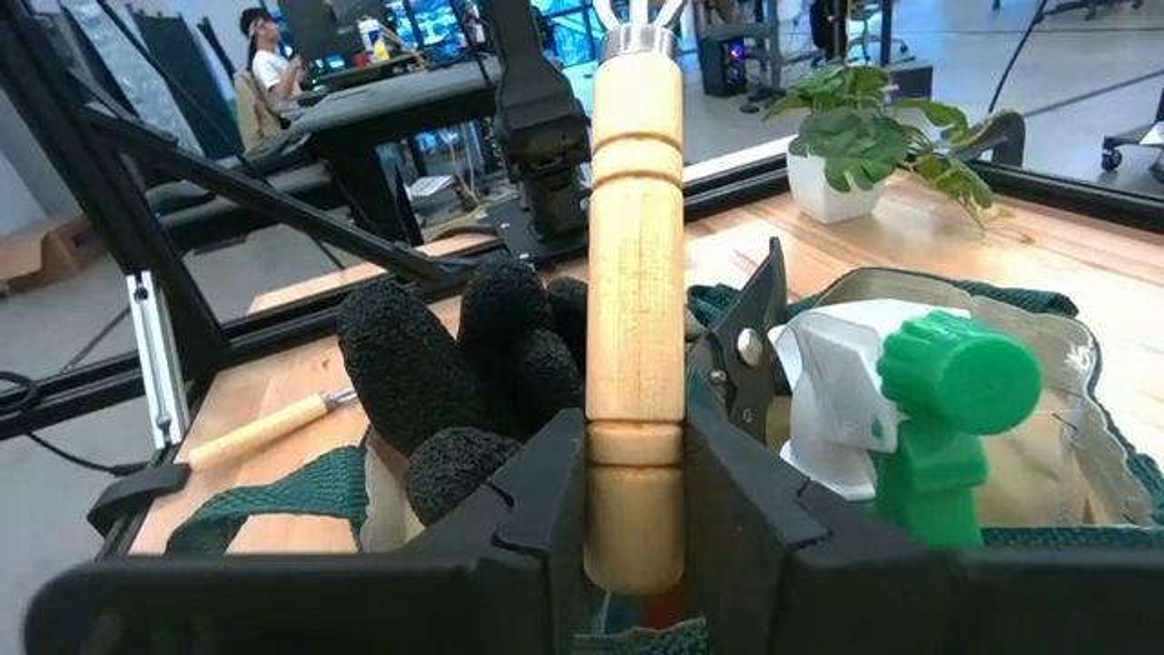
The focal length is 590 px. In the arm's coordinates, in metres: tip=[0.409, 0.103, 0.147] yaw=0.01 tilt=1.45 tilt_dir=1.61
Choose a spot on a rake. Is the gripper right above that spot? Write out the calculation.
Rake: pixel (635, 273)
Going straight down, the gripper lands at: (633, 432)
Offset right in the picture ≈ 0.006 m
Offset up in the picture ≈ 0.008 m
Picture right, in the arm's axes = (cos(yaw), sin(yaw)) = (cos(0.01), sin(0.01)) = (1.000, 0.010)
Picture up, in the arm's axes = (-sin(yaw), cos(yaw)) = (-0.010, 1.000)
Move = offset right × picture right + offset up × picture up = 0.006 × (1.000, 0.010) + 0.008 × (-0.010, 1.000) = (0.006, 0.008) m
Goal = tip + move = (0.409, 0.103) + (0.006, 0.008) = (0.415, 0.111) m
Distance to move = √(0.006² + 0.008²) = 0.010 m
Lined up (within 0.02 m)? 0.010 < 0.02, so yes
